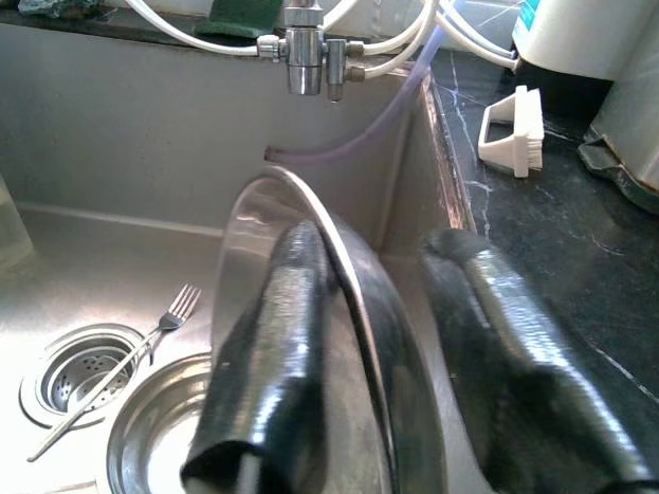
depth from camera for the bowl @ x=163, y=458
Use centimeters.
Roughly 32.4 centimeters.

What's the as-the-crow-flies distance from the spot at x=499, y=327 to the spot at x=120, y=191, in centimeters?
Roughly 54.5 centimeters in a straight line.

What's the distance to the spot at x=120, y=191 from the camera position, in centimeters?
Approximately 51.9 centimeters.

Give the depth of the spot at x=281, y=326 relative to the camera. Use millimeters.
I'd estimate 62 millimeters.

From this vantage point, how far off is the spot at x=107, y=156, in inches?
19.1 inches, roughly.

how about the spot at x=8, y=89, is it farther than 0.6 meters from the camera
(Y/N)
N

